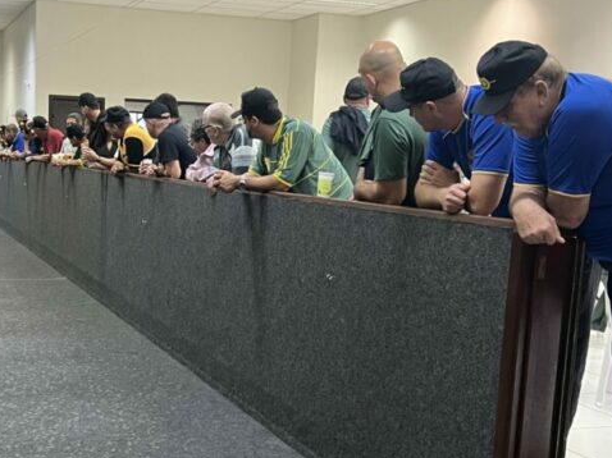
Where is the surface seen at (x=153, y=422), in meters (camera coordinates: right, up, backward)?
(-0.66, -0.84, -3.97)

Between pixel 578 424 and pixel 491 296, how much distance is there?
198cm

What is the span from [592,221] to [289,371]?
64.2 inches

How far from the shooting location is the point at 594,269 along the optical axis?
294 centimetres

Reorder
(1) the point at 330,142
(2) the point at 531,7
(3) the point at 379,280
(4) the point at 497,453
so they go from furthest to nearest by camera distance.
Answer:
(2) the point at 531,7
(1) the point at 330,142
(3) the point at 379,280
(4) the point at 497,453

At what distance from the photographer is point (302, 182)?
4.39m

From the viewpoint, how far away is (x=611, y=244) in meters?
2.60

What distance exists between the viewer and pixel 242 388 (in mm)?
4327

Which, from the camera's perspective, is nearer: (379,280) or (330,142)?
(379,280)

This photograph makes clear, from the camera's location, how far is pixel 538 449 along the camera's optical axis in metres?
2.63

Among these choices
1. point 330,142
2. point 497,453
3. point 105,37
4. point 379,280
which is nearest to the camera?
point 497,453

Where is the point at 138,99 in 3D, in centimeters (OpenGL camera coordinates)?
(-290, 226, -1620)

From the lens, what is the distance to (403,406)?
9.98 ft

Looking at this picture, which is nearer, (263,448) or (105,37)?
(263,448)

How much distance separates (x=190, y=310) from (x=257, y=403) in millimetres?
1094

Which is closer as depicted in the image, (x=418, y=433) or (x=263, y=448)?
(x=418, y=433)

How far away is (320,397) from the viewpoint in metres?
3.59

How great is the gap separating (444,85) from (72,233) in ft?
19.2

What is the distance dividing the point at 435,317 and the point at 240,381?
5.52 ft

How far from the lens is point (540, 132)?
257 cm

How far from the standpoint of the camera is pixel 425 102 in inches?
118

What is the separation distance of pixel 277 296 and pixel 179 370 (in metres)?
1.20

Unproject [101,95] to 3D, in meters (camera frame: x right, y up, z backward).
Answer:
(-3.44, 2.26, -15.67)
